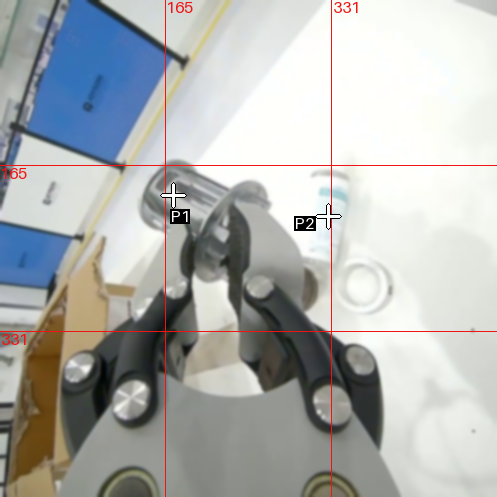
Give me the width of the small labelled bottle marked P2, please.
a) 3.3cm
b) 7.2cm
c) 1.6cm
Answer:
a)
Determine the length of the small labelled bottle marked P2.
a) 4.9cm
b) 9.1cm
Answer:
b)
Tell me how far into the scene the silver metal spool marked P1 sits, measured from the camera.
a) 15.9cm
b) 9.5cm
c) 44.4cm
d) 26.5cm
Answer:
a)
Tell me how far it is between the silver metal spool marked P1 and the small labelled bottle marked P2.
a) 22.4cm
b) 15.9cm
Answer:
b)
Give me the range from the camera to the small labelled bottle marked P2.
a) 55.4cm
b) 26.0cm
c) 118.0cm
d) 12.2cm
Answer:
b)
